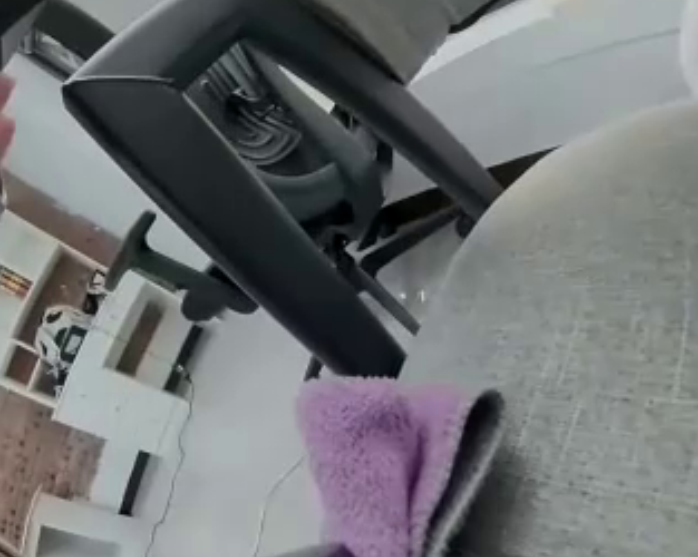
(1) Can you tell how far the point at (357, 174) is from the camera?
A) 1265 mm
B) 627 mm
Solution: B
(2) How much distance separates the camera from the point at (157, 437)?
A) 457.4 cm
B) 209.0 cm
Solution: B
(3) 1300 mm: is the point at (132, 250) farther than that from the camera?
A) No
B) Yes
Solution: A
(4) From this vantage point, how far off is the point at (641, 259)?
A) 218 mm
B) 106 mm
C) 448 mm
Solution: B
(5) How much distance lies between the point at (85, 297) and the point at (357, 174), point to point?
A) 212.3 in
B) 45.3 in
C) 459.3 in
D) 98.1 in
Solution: D
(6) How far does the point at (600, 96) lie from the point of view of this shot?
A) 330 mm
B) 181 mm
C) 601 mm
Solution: C
